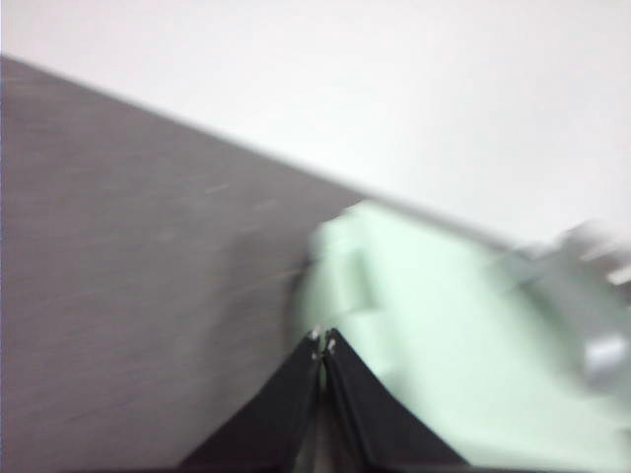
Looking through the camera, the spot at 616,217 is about 0.864 meters away.
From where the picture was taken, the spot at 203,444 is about 0.073 meters away.
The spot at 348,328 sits 0.269 meters from the camera.
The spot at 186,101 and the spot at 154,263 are 0.389 meters apart.
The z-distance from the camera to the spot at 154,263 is 0.356 meters.
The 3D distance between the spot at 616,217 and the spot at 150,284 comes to 0.875 meters.
